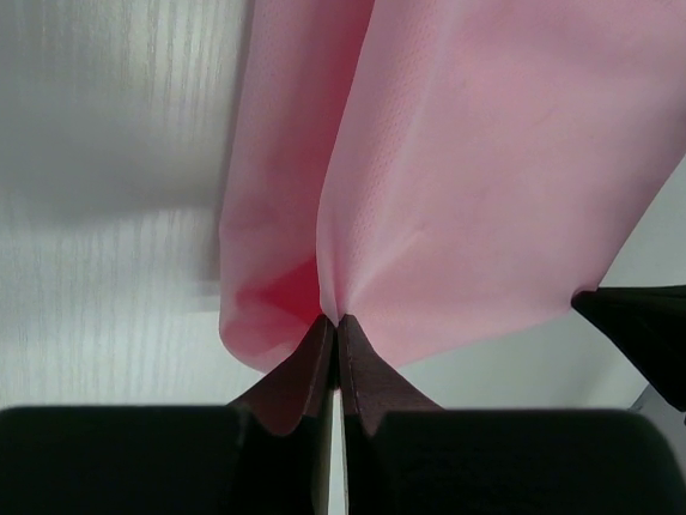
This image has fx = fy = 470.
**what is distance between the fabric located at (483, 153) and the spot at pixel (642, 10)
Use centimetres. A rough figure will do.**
That's roughly 9 centimetres.

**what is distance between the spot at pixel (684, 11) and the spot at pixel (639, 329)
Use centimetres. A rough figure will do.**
That's roughly 16 centimetres.

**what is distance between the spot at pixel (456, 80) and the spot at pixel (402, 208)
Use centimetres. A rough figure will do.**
That's roughly 5 centimetres.

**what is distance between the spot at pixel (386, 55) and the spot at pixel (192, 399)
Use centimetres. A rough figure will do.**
That's roughly 16 centimetres.

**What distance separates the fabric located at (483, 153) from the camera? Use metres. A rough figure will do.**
Roughly 0.21 metres from the viewpoint.

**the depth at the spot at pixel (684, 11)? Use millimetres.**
About 219 millimetres from the camera.

